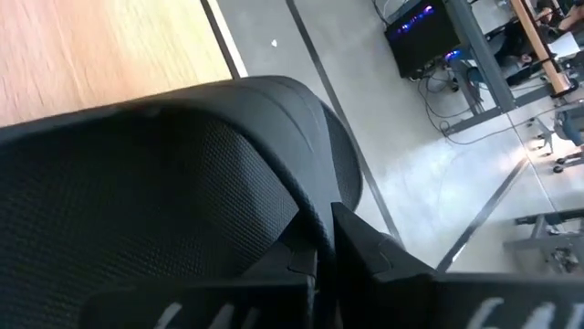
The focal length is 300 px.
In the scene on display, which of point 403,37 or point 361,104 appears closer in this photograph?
point 361,104

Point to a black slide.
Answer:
(164,183)

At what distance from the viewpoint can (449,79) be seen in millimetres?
2772

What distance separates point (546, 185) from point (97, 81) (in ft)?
15.091

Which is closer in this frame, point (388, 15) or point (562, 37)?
point (562, 37)

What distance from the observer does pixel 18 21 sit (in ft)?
0.400

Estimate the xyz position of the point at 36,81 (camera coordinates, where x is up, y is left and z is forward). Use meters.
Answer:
(0.034, 0.107, 0.119)

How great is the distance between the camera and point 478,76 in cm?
256.8

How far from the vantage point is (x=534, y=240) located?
271.9 centimetres

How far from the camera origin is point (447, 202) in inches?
91.07

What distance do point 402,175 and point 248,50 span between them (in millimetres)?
1290

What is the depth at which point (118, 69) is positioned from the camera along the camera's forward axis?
0.140m

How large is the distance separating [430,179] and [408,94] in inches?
29.18

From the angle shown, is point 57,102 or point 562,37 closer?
point 57,102

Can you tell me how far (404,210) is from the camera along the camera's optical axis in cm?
192.5

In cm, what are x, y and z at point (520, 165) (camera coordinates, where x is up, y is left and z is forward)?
(-1.4, -284.3, 373.7)

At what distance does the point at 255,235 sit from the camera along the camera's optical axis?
12.6cm

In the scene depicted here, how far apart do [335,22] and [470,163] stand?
1.859m
